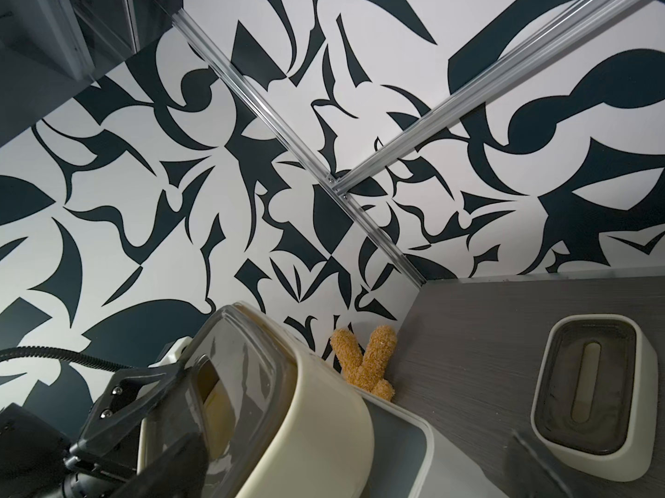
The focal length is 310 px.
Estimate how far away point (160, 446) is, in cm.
22.9
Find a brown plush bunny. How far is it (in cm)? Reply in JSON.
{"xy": [362, 368], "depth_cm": 81.0}
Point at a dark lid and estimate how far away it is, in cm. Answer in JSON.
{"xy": [581, 416], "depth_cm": 40.8}
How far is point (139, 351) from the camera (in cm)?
66.7
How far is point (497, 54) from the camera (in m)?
0.437
